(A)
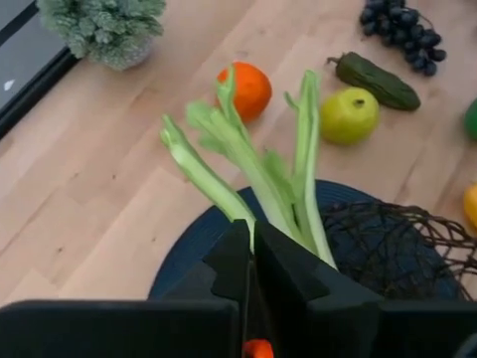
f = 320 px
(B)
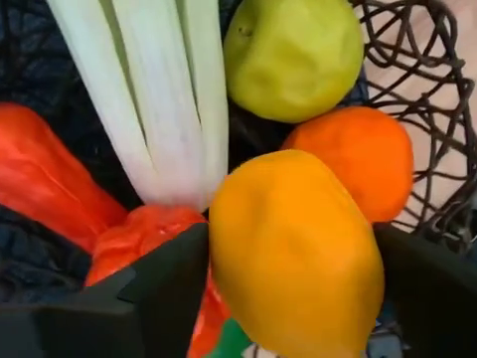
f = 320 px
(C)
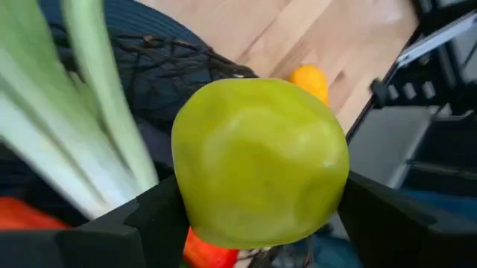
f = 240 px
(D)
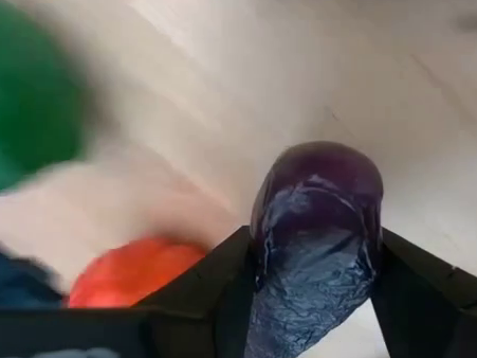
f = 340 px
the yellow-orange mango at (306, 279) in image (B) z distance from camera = 83 millimetres
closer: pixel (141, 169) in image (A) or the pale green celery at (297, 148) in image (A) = the pale green celery at (297, 148) in image (A)
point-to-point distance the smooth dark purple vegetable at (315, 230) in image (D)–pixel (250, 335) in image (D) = 49 millimetres
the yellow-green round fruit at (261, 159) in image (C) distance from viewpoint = 77 millimetres
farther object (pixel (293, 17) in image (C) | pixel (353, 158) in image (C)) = pixel (353, 158) in image (C)
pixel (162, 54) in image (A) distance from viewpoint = 487 millimetres
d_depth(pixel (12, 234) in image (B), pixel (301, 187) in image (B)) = 96 millimetres
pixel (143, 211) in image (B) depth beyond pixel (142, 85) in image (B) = 37 millimetres
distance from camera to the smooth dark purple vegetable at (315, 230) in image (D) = 80 millimetres
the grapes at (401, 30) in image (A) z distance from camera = 480 millimetres
